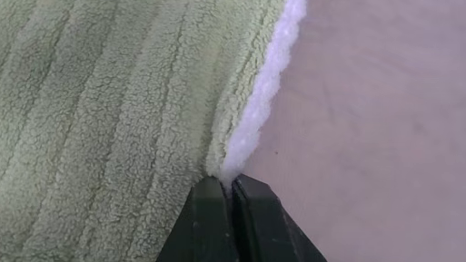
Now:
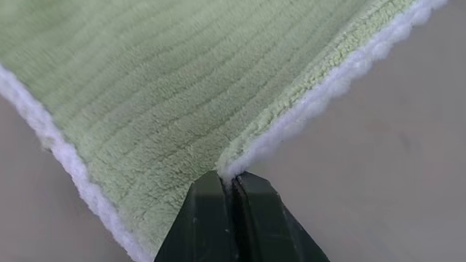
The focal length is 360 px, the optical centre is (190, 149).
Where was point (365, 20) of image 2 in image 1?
moved
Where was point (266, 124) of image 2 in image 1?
moved
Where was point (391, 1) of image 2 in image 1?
moved
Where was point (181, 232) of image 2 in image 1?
on the gripper
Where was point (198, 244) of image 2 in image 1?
on the gripper
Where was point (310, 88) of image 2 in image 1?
moved
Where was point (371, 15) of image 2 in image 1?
moved
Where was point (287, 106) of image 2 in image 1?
moved
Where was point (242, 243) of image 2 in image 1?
on the gripper
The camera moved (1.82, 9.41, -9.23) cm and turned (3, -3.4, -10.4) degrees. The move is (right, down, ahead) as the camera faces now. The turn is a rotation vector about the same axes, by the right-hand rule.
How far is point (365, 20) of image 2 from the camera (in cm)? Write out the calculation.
Same point in image 1: it moved, so can't triangulate
Estimated depth ≈ 9.4 cm
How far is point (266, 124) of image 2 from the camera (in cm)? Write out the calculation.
Same point in image 1: it moved, so can't triangulate
Estimated depth ≈ 8.9 cm
